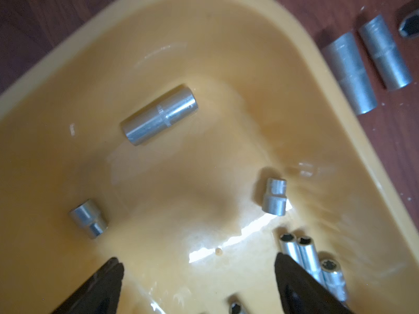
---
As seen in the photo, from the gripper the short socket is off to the right.
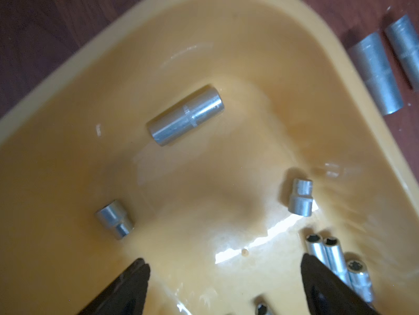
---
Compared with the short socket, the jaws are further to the left in the image.
